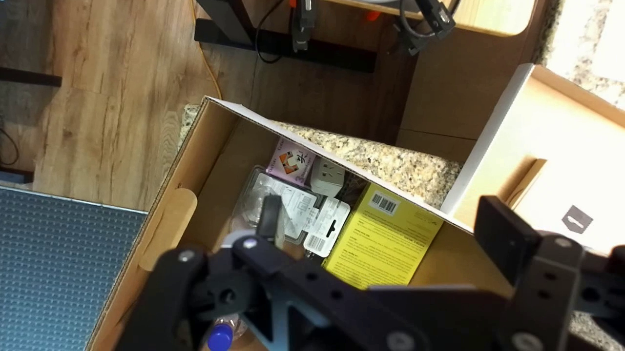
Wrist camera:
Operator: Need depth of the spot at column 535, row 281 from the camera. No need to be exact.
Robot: 4 inches.
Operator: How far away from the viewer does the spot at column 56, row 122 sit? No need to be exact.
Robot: 55 inches.
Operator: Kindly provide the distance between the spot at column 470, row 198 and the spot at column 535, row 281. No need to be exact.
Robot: 23 inches.
